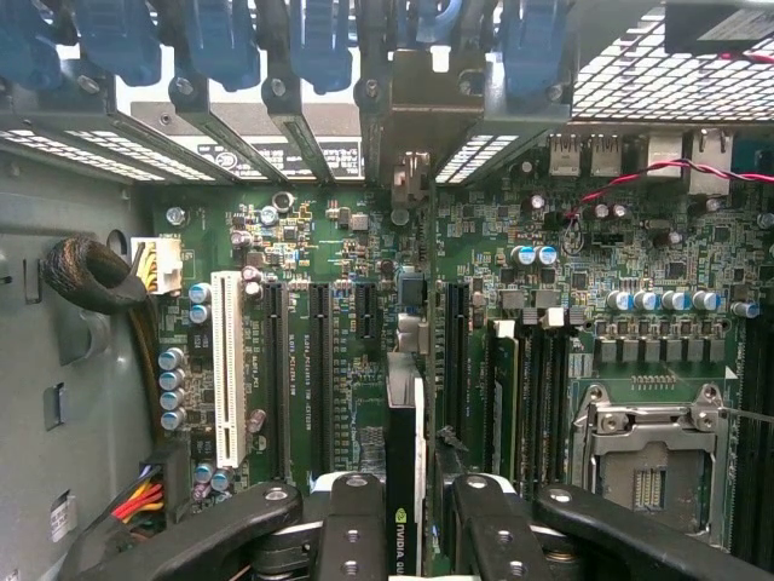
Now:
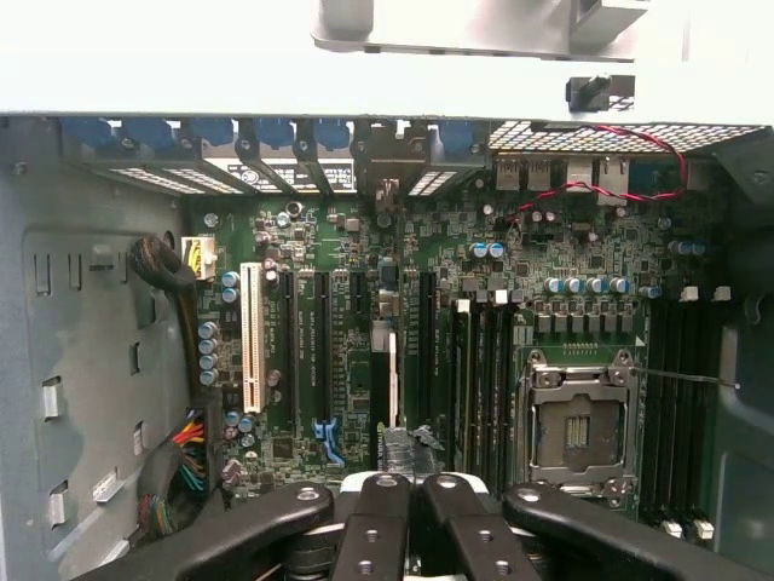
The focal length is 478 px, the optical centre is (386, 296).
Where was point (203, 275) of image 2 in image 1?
[162, 288]
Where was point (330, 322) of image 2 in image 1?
[330, 348]
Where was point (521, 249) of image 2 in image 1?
[579, 254]
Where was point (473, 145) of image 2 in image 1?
[553, 87]
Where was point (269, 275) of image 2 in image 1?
[249, 287]
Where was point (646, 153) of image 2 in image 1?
[761, 122]
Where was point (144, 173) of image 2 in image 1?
[48, 142]
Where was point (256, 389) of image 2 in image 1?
[233, 436]
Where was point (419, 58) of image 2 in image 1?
out of view
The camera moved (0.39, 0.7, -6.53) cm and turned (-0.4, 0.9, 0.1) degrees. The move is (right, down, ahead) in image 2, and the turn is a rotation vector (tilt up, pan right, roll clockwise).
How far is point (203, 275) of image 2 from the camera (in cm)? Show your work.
In image 1: (162, 288)
Lens distortion: small
Without the rotation = (162, 288) rotated by (0.4, -0.9, -0.1) degrees = (153, 285)
Parallax in x = 153 − 203 = -50 px
Pixels from centre = 153 − 386 = -233 px
Depth = (focal length × move right − pixels from centre × move ahead) ÷ parallax = (478 × 0.39 − (-233) × (-6.53)) ÷ (-50) = (186.42 − 1521.49) ÷ (-50) = -1335.07 ÷ (-50) = 26.7 cm
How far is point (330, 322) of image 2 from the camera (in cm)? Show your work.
In image 1: (330, 348)
Lens distortion: small
Without the rotation = (330, 348) rotated by (0.4, -0.9, -0.1) degrees = (323, 345)
Parallax in y = 345 − 322 = 23 px
Pixels from centre = 345 − 296 = 49 px
Depth = (focal length × move down − pixels from centre × move ahead) ÷ parallax = (478 × 0.7 − 49 × (-6.53)) ÷ 23 = (334.6 − (-319.97)) ÷ 23 = 654.57 ÷ 23 = 28.5 cm
